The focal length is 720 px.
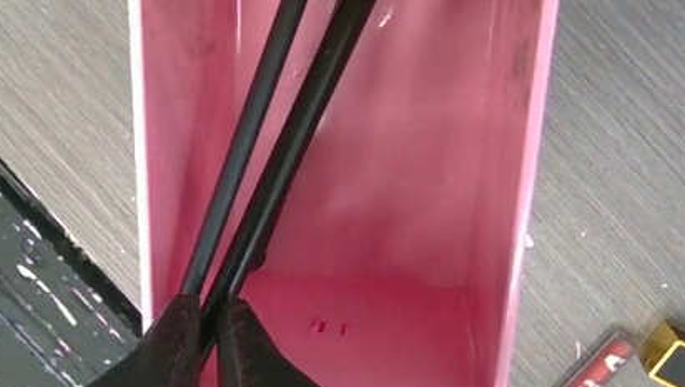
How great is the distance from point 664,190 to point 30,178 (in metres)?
0.33

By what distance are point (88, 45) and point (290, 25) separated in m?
0.25

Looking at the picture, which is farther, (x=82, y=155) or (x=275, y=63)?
(x=82, y=155)

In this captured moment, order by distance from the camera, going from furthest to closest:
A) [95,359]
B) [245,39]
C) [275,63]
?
[95,359]
[245,39]
[275,63]

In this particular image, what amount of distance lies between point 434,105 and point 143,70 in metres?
0.09

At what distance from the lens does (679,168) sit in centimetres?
35.6

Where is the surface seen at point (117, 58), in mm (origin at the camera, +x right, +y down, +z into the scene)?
(-120, -72, 372)

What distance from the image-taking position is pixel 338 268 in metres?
0.21

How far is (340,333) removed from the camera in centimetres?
18.7

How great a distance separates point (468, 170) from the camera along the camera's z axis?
0.656ft

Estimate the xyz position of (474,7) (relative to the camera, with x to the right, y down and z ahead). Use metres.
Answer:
(0.032, -0.046, 0.190)

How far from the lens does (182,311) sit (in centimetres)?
12.6

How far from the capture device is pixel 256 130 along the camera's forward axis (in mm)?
157

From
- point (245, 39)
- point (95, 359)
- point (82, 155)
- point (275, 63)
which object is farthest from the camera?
point (95, 359)

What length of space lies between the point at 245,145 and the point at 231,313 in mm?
43

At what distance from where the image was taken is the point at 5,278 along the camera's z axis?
41.6cm

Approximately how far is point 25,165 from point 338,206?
10.36 inches

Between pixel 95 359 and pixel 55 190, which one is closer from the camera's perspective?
pixel 55 190

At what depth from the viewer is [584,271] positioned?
37.4cm

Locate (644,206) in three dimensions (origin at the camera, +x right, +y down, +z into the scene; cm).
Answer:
(13.8, 0.7, 36.3)

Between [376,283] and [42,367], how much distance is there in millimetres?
306

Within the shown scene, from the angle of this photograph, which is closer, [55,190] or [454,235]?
[454,235]

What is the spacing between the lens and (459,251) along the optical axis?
0.677 ft
